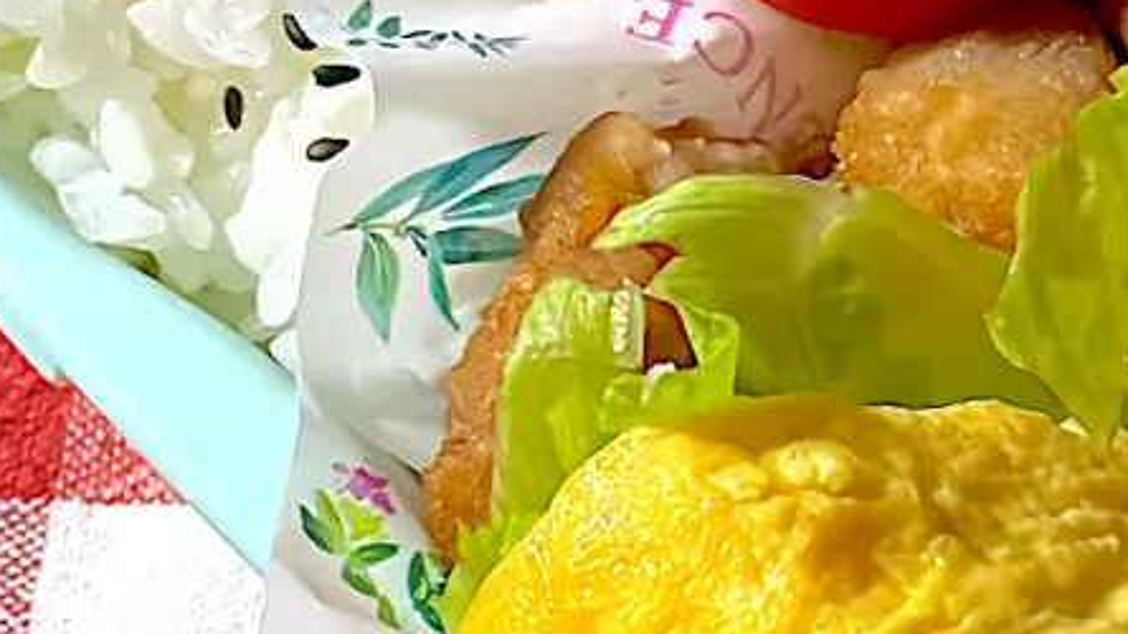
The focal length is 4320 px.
Question: What's the camera depth reading for the fried chicken piece at <569, 252>? A rough figure will do. Reply in plain English.
Answer: About 27 centimeters.

